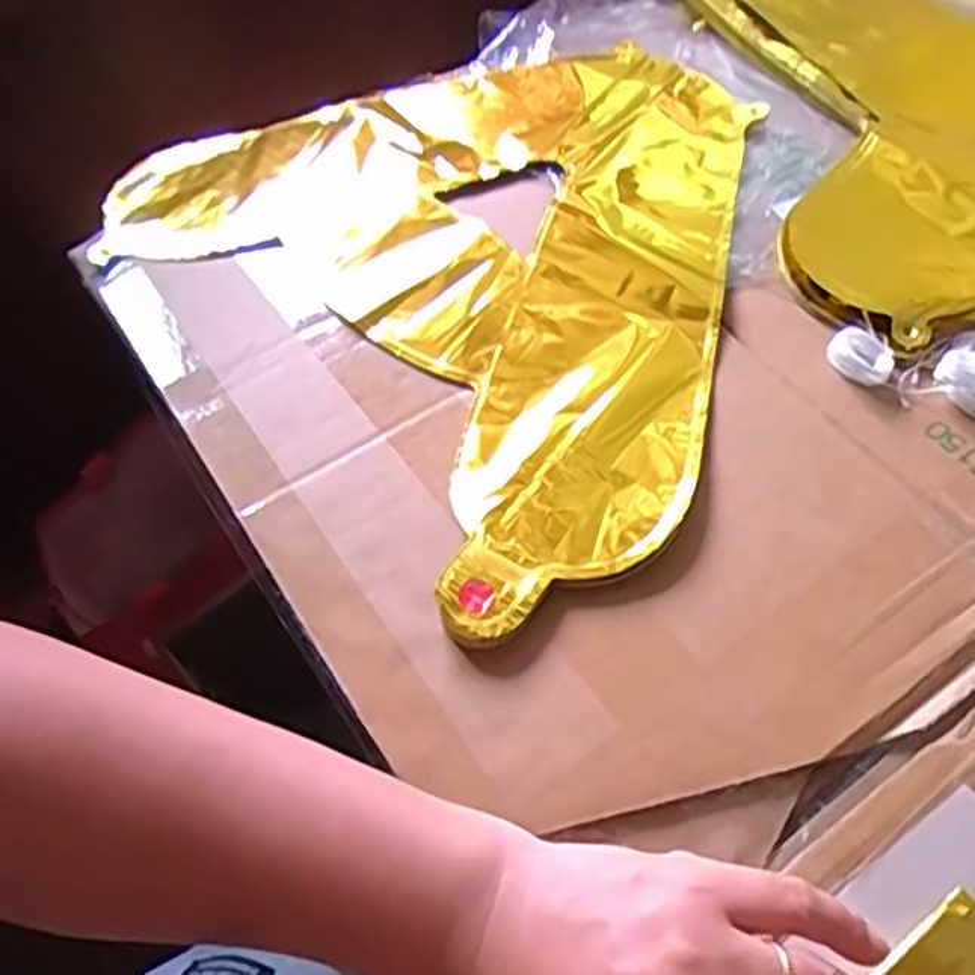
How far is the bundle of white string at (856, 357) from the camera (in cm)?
43.0
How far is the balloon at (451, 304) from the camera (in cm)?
50.5
